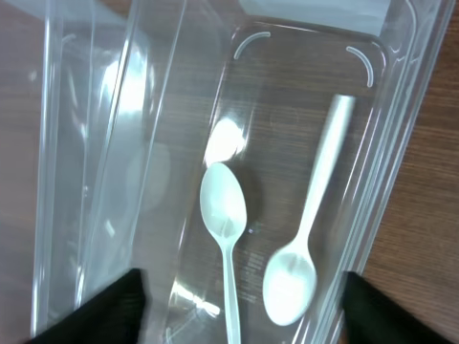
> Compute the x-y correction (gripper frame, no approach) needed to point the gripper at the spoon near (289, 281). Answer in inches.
To line the gripper up with the spoon near (289, 281) in its own frame, it should move 1.3 in to the right and 3.9 in down.
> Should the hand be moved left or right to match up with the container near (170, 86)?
Easy: left.
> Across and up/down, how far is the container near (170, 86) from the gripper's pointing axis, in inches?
It's 2.4 in to the left and 1.1 in up in the gripper's frame.
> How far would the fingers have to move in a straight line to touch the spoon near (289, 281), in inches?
Something like 5.8 in.
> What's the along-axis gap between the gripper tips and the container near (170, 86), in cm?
18.9 cm more.
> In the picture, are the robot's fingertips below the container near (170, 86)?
Yes.
